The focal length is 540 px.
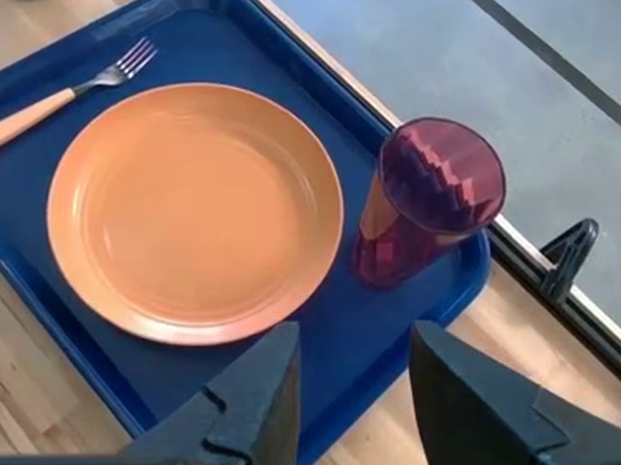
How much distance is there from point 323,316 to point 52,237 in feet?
0.77

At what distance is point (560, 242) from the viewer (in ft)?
1.80

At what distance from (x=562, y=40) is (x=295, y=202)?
6.160 feet

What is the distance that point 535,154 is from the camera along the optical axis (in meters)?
1.74

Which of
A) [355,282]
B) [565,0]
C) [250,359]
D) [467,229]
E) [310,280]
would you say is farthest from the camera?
[565,0]

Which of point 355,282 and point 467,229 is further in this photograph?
point 355,282

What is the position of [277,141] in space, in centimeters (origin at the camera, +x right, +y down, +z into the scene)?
(-3.2, -8.7, 52.0)

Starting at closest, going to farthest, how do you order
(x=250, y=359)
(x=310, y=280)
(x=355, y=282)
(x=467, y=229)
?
(x=250, y=359) → (x=467, y=229) → (x=310, y=280) → (x=355, y=282)

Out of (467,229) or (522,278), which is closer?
(467,229)

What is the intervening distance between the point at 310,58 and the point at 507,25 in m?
1.67

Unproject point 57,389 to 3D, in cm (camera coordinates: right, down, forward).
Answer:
(-20.1, 12.5, 42.1)

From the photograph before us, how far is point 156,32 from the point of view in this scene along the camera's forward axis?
57.8 cm

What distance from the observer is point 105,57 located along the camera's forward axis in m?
0.56

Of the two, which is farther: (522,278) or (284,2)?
(284,2)

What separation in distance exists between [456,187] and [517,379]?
29.7 cm

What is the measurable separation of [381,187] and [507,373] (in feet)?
0.92

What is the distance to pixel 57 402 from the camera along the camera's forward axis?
41.7cm

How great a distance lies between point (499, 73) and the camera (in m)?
1.87

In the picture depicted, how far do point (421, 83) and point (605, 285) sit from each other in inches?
33.45

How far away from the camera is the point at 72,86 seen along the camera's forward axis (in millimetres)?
529

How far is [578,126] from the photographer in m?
1.82

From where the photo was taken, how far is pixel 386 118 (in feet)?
1.82

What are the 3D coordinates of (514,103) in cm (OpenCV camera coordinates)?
(68.3, -43.3, 181.8)
